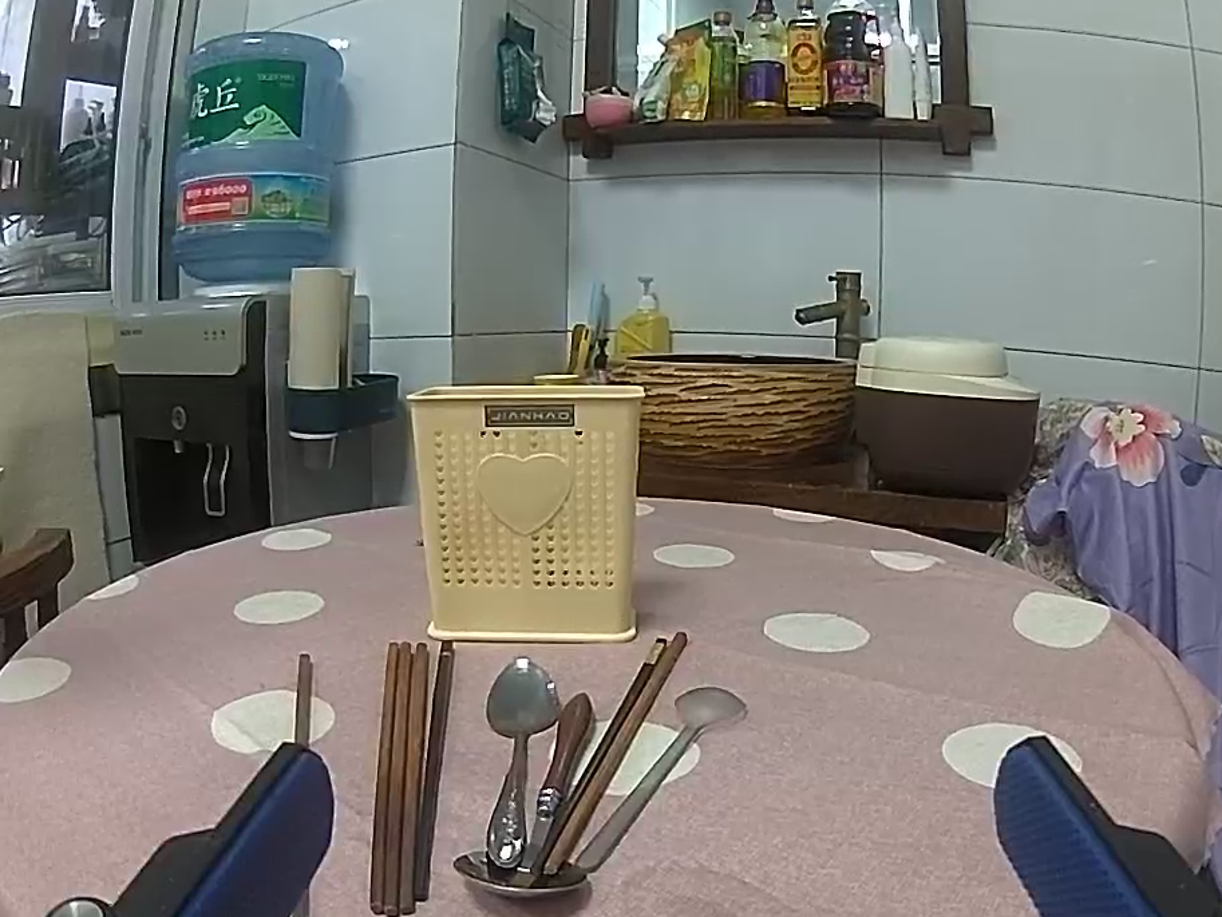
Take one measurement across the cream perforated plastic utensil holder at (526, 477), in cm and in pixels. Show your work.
Actual size ≈ 13.2 cm
Opposite edges: (420, 513), (633, 513)
Apparent size = 633 − 420 = 213 px
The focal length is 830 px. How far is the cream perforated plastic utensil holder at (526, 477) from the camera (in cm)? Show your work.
Distance from the camera = focal length × actual size ÷ apparent size = 830 × 13.2 ÷ 213 = 51.4 cm
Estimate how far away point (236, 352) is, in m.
0.993
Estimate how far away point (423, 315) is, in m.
1.220
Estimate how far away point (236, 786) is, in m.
0.327
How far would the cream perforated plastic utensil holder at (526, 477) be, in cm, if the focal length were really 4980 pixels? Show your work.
Distance from the camera = focal length × actual size ÷ apparent size = 4980 × 13.2 ÷ 213 = 308.6 cm
